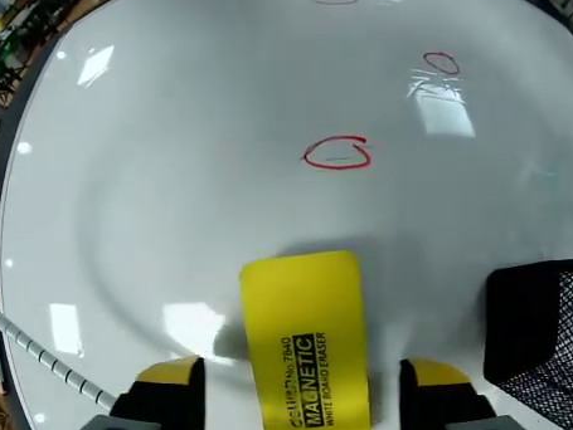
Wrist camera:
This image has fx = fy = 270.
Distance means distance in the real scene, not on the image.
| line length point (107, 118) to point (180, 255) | 13 centimetres |
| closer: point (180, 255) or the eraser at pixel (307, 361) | The eraser at pixel (307, 361) |
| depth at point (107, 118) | 16 centimetres |
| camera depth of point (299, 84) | 15 centimetres |
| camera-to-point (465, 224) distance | 13 centimetres |
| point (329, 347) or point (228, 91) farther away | Point (228, 91) |
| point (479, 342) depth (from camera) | 11 centimetres |
